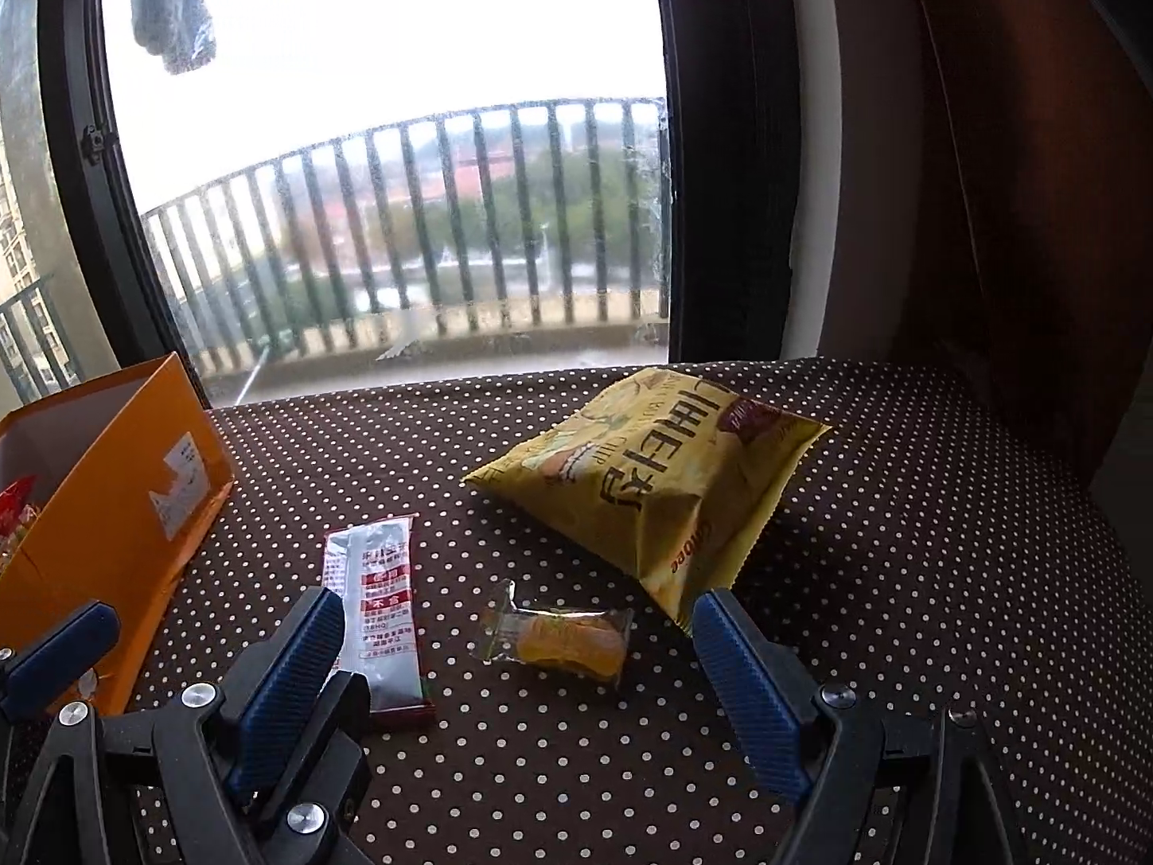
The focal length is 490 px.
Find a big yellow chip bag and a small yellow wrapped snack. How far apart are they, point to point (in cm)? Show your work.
Big yellow chip bag: at (646, 488), depth ~ 20.6 cm
Small yellow wrapped snack: at (560, 635), depth ~ 19.9 cm
Difference in the image plane ~ 7.3 cm
Depth difference = 20.6 - 19.9 = 0.7 cm
Total distance = sqrt(difference in the image plane**2 + depth difference**2) = sqrt(7.3**2 + 0.7**2) = 7.3 cm
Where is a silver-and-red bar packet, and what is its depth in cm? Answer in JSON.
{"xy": [379, 609], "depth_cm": 23.0}
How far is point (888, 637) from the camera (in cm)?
18.2
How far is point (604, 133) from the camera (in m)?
0.448
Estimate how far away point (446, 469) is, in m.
0.321
